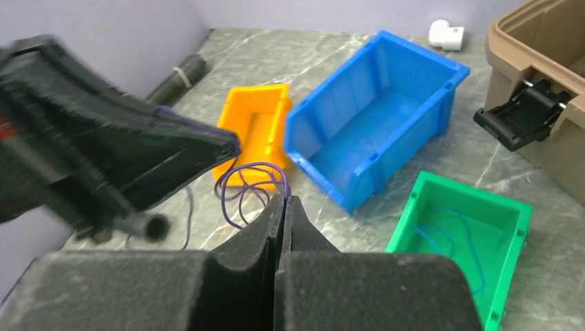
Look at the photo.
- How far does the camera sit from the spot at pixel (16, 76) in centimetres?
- Maybe 12.3 cm.
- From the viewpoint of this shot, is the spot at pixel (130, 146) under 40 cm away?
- yep
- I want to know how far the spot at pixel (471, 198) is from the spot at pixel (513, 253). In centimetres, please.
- Roughly 7.1 cm in a straight line.
